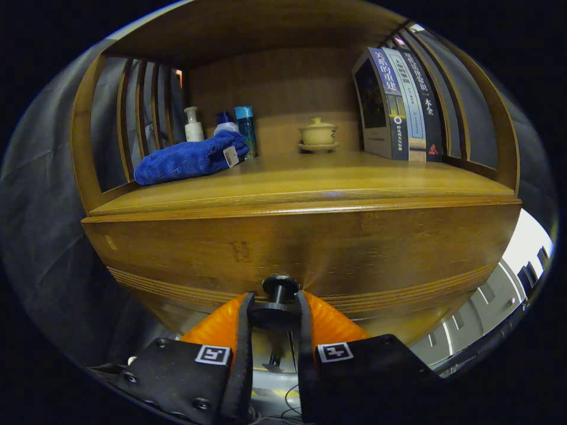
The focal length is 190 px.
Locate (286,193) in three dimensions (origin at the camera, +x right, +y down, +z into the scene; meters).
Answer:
(0.002, -0.014, 0.119)

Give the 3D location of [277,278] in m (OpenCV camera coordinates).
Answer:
(-0.004, 0.052, 0.126)

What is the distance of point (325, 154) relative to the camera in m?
0.36

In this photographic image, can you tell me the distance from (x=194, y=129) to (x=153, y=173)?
25.4 cm

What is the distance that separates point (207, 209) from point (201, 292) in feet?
0.30

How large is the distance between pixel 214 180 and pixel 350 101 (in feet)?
1.41

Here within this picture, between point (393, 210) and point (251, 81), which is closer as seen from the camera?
point (393, 210)

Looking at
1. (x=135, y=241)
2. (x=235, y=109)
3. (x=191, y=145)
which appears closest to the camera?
(x=135, y=241)

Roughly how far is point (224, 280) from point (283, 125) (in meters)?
0.45

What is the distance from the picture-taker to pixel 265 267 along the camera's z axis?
0.413ft

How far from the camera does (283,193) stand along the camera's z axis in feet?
0.39

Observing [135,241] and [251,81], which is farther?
[251,81]

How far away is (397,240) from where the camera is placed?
0.11m

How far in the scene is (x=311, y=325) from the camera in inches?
3.33

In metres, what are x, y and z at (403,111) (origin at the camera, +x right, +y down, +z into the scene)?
(0.190, -0.185, 0.221)

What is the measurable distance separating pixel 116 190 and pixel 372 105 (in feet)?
1.57

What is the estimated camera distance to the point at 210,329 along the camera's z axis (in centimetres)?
8.0

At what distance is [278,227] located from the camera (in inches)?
4.41

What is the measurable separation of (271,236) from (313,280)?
0.158 feet

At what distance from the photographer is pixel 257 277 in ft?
0.43

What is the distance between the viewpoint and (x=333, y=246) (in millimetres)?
114

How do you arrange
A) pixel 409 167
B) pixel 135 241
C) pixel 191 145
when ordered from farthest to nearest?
pixel 191 145 → pixel 409 167 → pixel 135 241

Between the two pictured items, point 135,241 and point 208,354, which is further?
point 135,241
